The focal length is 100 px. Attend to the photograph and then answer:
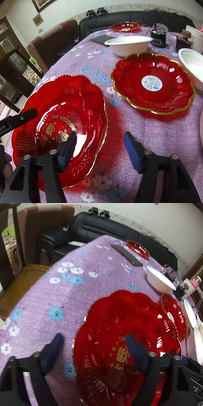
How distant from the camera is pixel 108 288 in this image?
20.0 centimetres

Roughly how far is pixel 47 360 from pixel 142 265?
467 mm

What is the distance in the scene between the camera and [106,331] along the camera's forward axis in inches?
5.48

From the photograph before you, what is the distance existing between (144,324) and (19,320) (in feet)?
0.702

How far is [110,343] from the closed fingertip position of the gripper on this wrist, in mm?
32

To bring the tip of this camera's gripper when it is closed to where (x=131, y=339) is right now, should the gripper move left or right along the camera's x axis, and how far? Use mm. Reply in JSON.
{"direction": "right", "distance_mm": 43}

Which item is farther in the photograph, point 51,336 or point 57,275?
point 57,275

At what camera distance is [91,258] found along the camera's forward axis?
0.242 metres

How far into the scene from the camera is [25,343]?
8.6 cm

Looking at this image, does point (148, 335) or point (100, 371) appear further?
point (148, 335)

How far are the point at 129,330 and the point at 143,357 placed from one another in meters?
0.092

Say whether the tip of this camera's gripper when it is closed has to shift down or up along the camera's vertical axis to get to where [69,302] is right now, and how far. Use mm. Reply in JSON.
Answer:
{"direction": "up", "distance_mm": 42}

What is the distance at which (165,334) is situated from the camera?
16.0 centimetres

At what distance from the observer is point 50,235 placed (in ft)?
2.518

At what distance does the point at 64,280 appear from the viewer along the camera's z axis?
0.164 m

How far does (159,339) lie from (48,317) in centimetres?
20.6

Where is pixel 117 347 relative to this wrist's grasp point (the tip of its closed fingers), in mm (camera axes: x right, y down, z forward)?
(36, 28, 10)

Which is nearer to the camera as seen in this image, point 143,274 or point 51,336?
point 51,336

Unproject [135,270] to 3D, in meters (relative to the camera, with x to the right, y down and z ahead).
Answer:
(0.124, -0.122, 0.318)

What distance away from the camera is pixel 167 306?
0.879ft

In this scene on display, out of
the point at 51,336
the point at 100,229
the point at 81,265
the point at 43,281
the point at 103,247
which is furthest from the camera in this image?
the point at 100,229

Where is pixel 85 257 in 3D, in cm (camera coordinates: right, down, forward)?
(-3.9, -12.5, 23.3)

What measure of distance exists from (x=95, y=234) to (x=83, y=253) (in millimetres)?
1170

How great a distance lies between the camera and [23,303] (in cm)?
11.5

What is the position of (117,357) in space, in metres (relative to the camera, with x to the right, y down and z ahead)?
(0.026, 0.080, 0.129)

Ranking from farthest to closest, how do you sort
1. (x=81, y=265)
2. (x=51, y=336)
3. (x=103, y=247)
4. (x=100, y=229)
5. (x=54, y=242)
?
(x=100, y=229)
(x=54, y=242)
(x=103, y=247)
(x=81, y=265)
(x=51, y=336)

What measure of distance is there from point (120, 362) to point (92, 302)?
11.0 cm
